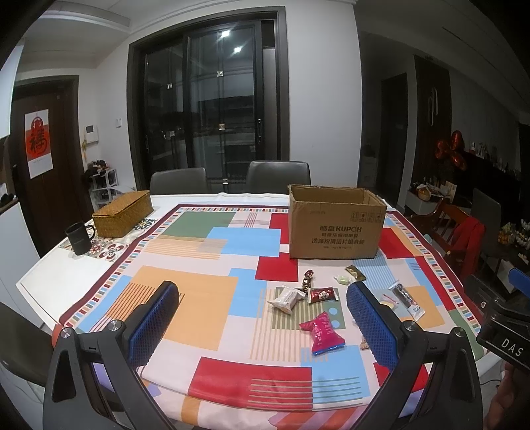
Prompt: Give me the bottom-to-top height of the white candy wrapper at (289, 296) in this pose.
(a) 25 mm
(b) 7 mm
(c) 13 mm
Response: (a)

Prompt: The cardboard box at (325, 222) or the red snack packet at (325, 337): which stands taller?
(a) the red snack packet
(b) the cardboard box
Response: (b)

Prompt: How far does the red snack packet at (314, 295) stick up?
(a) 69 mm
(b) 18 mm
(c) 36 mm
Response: (b)

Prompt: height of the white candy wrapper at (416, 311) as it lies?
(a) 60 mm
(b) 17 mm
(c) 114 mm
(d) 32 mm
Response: (b)

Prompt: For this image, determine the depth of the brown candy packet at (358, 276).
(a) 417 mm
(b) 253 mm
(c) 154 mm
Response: (a)

